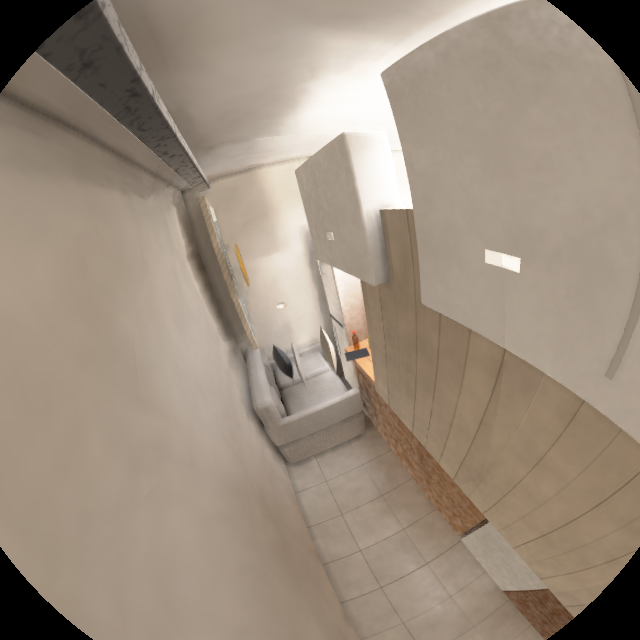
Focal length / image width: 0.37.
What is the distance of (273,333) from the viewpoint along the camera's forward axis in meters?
2.52

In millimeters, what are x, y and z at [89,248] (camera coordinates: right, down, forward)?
(-604, -187, 387)

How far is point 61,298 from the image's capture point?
26.9 centimetres

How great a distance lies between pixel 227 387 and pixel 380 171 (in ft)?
4.74

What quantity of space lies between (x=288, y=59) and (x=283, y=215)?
1.72 m

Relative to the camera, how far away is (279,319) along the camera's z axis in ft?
8.14

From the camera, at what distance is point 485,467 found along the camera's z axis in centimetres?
62.1

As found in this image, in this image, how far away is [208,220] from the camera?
1.44m

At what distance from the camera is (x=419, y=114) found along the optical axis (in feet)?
1.23

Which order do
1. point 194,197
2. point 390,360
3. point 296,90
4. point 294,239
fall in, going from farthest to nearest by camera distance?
1. point 294,239
2. point 194,197
3. point 390,360
4. point 296,90

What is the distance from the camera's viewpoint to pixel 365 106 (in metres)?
0.87

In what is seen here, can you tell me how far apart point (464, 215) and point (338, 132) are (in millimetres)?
1428

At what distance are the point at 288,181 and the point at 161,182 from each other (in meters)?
1.20

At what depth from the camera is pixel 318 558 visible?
115.3cm

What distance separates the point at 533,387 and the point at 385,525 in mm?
1743

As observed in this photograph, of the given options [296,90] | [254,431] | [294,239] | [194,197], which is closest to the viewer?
[296,90]

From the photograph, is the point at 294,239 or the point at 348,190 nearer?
the point at 348,190

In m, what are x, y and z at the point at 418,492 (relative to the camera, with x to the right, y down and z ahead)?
(0.837, 1.465, 1.511)

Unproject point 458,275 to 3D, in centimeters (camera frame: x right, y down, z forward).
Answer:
(34.6, -11.1, 51.4)

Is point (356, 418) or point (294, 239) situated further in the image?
point (294, 239)

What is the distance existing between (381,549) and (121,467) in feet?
6.24

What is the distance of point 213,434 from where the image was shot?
855mm

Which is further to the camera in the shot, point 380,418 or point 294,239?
point 294,239
